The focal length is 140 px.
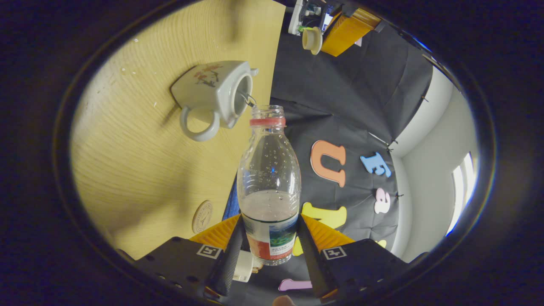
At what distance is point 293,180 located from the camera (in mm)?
102

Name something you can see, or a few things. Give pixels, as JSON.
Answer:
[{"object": "tilted water bottle", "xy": [268, 187]}, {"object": "lid", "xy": [312, 40]}]

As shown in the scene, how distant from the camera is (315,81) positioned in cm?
79.9

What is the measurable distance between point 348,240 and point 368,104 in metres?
1.275

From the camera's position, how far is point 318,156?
0.860 meters

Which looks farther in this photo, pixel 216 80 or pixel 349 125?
pixel 349 125

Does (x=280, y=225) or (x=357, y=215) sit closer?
(x=280, y=225)

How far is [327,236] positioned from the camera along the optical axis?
3.25 inches

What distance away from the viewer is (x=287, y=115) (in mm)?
993

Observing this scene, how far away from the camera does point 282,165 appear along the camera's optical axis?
99 millimetres

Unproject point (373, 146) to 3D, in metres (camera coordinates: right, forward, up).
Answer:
(1.044, 1.129, 0.121)

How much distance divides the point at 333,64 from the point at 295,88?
39.3cm

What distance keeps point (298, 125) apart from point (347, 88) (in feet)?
1.764

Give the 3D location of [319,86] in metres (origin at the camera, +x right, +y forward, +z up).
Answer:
(0.339, 0.833, 0.587)

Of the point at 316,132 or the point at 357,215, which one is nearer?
the point at 357,215

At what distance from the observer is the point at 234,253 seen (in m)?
0.074

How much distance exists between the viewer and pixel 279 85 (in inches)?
33.91
